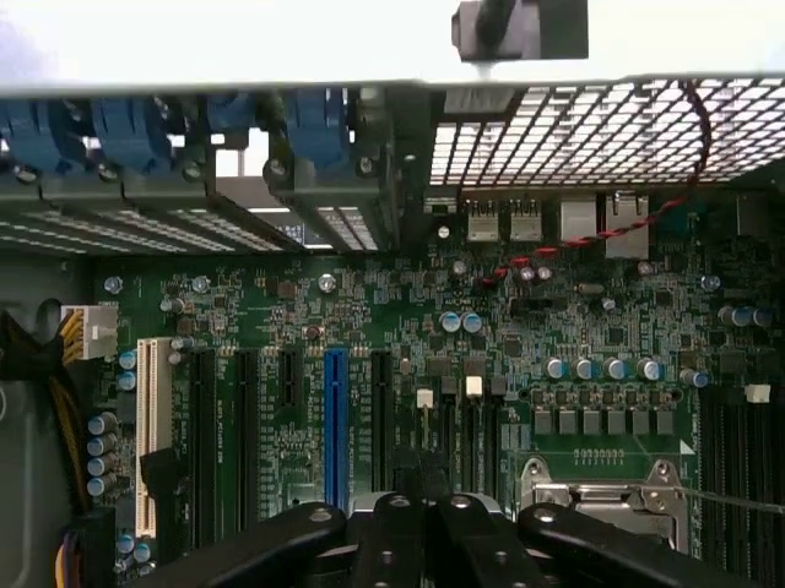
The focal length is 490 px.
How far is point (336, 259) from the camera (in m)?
0.221
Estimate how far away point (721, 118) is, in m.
0.112
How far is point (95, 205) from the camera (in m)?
0.122
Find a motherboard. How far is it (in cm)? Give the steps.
Position in the image: (546, 379)
Endpoints: (98, 407), (755, 381)
Size in the image = sqrt((755 - 98)^2 + (407 - 381)^2) = 658 px
Physical size: about 29.6 cm
Distance from the camera = focal length * physical size / size in the image = 490 * 29.6 / 658 = 22.0 cm
